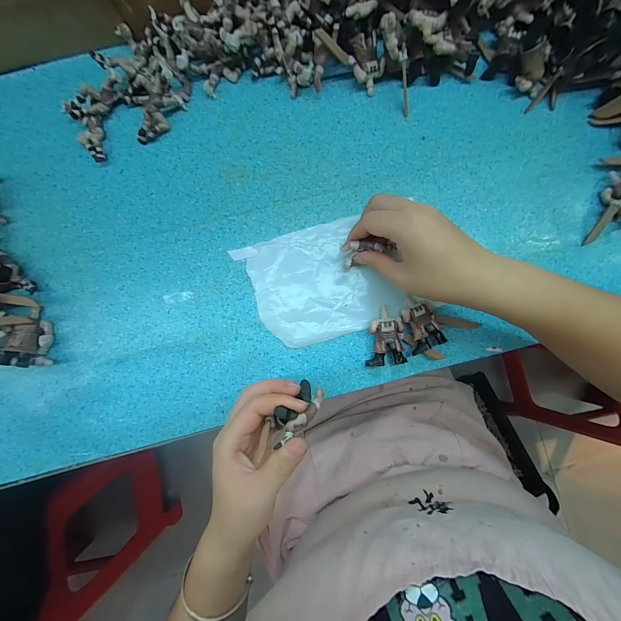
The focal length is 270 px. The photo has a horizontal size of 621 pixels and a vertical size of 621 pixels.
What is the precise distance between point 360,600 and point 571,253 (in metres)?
0.363

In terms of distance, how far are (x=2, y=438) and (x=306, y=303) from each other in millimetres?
338

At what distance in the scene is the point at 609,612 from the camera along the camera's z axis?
145 millimetres

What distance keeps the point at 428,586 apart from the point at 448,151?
0.376 meters

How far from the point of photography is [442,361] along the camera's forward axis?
0.286 meters

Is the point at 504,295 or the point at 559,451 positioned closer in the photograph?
the point at 504,295

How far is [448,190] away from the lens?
0.954 ft

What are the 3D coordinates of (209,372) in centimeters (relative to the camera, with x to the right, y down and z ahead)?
(-10.6, 6.5, 28.2)

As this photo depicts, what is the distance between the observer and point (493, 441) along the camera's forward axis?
1.298ft

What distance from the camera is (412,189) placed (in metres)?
0.291

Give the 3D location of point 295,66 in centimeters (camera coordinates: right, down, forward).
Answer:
(-1.5, -24.5, 27.2)

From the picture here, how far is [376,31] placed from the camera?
263 millimetres

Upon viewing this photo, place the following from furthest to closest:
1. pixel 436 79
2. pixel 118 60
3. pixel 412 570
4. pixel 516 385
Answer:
pixel 516 385 > pixel 436 79 > pixel 118 60 > pixel 412 570

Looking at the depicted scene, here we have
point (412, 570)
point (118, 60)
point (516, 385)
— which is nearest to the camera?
point (412, 570)

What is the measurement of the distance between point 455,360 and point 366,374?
0.096 metres

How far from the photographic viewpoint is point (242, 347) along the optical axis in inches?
11.05

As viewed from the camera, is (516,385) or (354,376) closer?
(354,376)

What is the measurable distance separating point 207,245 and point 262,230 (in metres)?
0.060

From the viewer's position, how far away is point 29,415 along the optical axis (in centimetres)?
27.3

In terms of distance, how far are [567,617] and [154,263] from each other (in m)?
0.392

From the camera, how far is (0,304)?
266 millimetres

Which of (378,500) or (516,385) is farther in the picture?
(516,385)

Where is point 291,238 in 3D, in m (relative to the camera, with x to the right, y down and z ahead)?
(-0.020, -0.077, 0.287)
